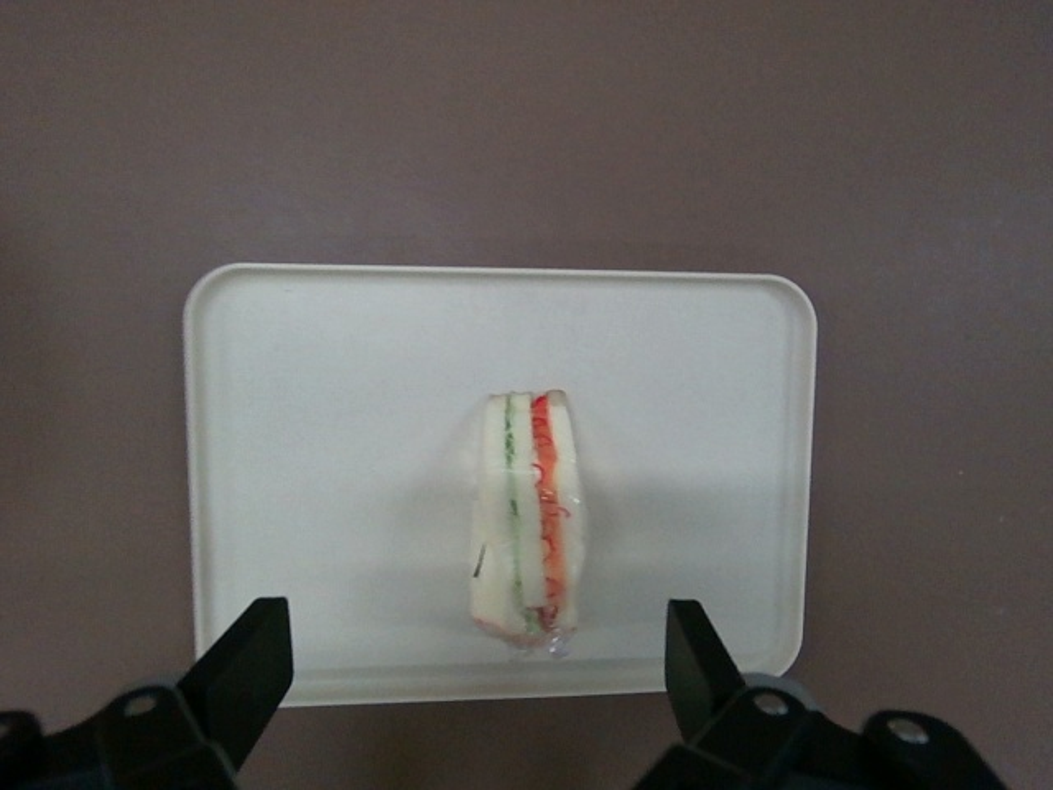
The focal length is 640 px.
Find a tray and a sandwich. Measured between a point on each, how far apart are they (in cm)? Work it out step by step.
Tray: at (331, 463), depth ≈ 38.7 cm
Sandwich: at (528, 519), depth ≈ 33.3 cm
Offset across the image ≈ 12.2 cm
Depth offset = 38.7 − 33.3 = 5.4 cm
Total distance = √(offset across the image² + depth offset²) = √(12.2² + 5.4²) = 13.3 cm
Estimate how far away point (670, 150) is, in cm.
39.3
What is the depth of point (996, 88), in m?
0.411
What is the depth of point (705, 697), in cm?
11.5
